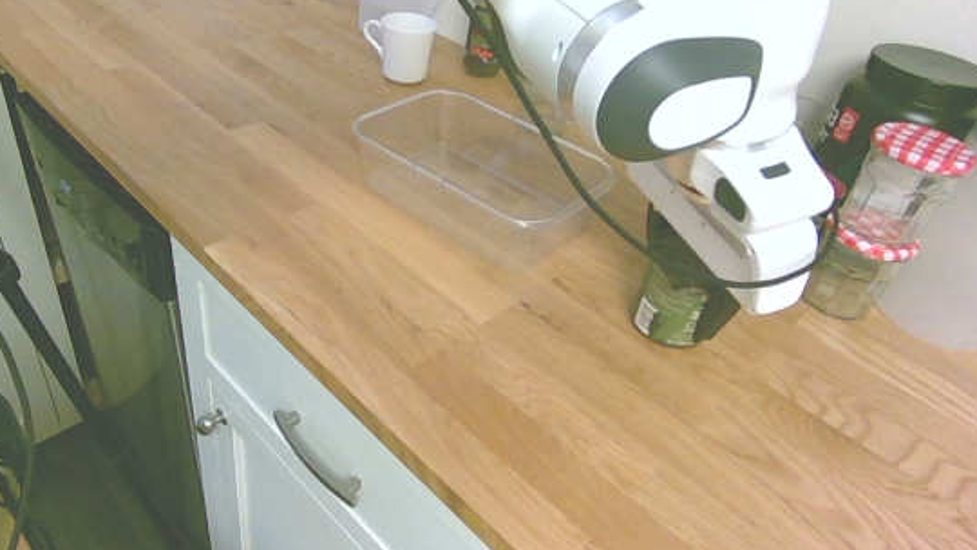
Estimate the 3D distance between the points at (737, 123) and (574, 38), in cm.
11.3
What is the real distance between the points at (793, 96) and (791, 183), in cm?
5.7
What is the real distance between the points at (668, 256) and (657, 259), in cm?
1.1
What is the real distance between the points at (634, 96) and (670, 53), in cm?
3.0
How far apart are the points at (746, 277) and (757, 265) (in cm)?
2.8
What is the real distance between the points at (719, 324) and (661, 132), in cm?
25.4
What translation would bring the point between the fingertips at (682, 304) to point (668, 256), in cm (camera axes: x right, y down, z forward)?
-1.2, -4.5, 0.5
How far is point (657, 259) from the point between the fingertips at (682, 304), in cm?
4.8
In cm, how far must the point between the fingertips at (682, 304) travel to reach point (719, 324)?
5.5
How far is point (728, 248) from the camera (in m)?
0.531
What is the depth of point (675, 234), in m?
0.645
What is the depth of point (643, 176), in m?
0.627
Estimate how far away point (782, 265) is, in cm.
48.7
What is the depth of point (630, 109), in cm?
41.1
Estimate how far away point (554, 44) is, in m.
0.454
